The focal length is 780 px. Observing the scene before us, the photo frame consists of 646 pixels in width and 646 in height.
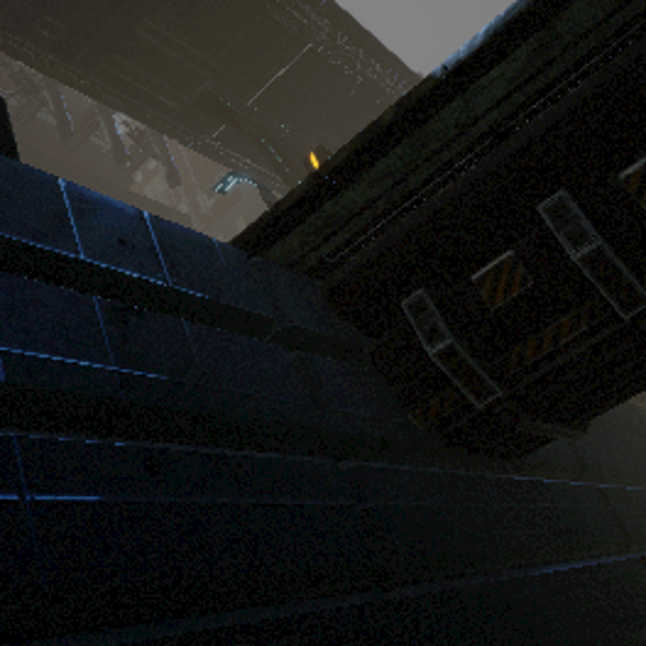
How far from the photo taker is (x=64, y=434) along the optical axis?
3.73 meters

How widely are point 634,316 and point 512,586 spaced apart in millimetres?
2360

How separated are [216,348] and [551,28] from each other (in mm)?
3473

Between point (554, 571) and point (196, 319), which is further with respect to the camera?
point (554, 571)

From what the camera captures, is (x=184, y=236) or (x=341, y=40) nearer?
(x=184, y=236)

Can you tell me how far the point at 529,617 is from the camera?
6.61 metres

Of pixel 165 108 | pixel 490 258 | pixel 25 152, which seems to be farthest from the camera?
pixel 25 152

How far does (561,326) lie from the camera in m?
6.40

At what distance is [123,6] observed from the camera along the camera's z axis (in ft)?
55.1

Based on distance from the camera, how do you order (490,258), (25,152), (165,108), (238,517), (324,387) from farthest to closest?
1. (25,152)
2. (165,108)
3. (490,258)
4. (324,387)
5. (238,517)

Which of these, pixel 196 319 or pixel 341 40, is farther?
pixel 341 40

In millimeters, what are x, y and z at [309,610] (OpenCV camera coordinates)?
(-97, 1537, 4405)

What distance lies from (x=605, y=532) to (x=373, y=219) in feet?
16.3

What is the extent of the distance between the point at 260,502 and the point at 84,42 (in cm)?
1558

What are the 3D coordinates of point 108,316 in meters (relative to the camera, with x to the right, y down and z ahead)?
(-1.24, -0.04, 4.40)

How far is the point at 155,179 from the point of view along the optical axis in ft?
137

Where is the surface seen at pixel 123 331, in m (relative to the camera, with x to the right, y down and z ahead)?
(-1.16, 0.04, 4.43)

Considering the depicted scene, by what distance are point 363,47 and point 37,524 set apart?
21.0m

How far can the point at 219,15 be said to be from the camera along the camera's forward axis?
59.6 ft

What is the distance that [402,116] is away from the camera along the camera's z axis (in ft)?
20.0

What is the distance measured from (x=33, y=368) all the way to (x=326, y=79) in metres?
19.3

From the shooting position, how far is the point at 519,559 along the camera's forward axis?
290 inches

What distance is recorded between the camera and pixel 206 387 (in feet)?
15.7
